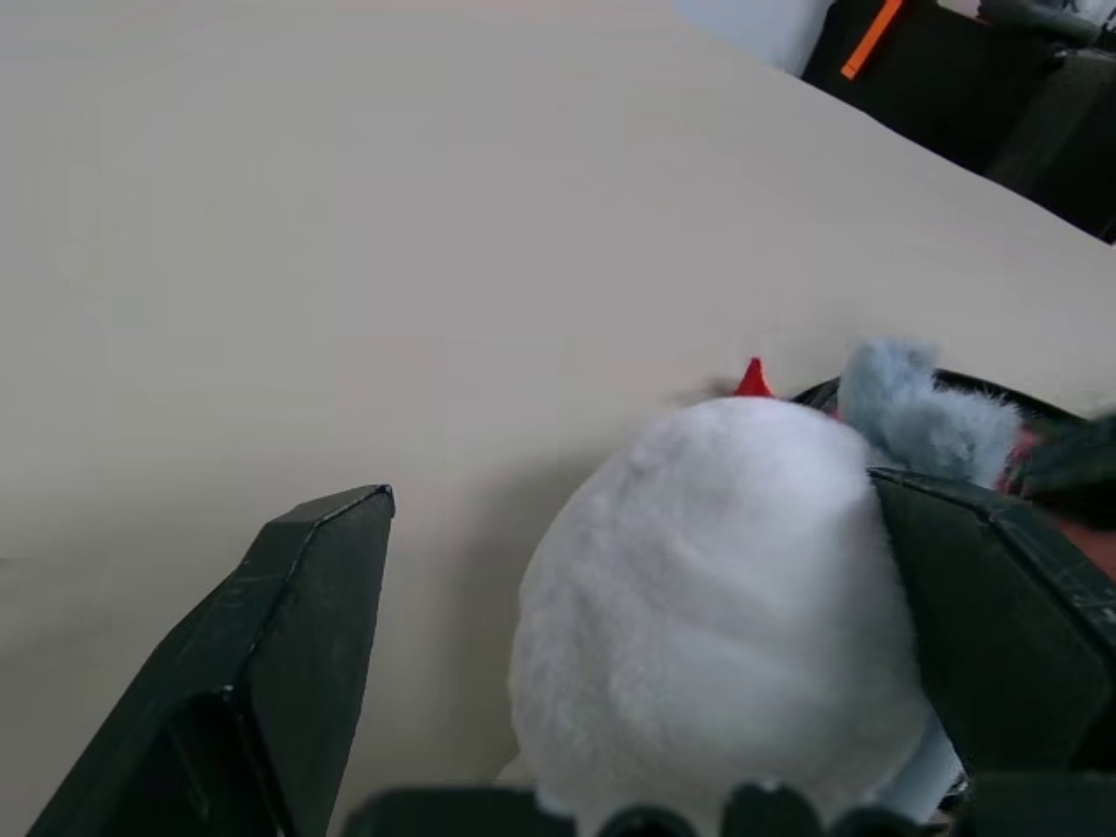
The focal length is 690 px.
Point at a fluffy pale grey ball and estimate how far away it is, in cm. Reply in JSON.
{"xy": [733, 611], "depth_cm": 9.0}
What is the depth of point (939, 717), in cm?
8.8
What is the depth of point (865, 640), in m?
0.09
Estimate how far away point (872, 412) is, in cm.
11.4
